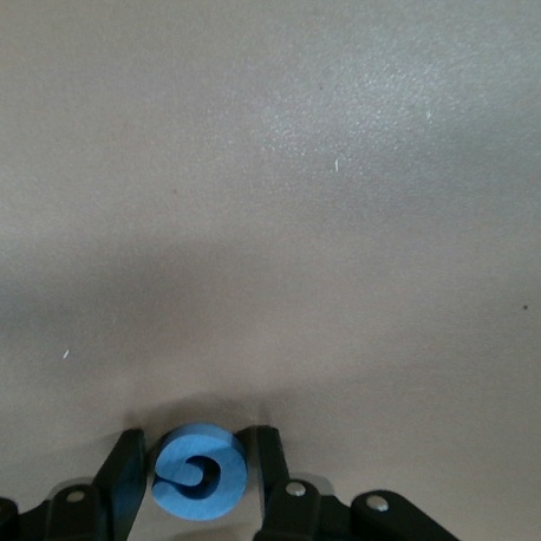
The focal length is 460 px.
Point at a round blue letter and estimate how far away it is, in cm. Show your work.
Pixel: (200, 476)
Edge pixels: (200, 423), (200, 520)
Size in pixels = 520 − 423 = 97 px
True size ≈ 3.3 cm
Depth = focal length × true size ÷ size in pixels = 460 × 3.3 ÷ 97 = 15.6 cm
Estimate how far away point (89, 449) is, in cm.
15.6
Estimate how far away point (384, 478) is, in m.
0.163
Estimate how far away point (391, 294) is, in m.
0.152
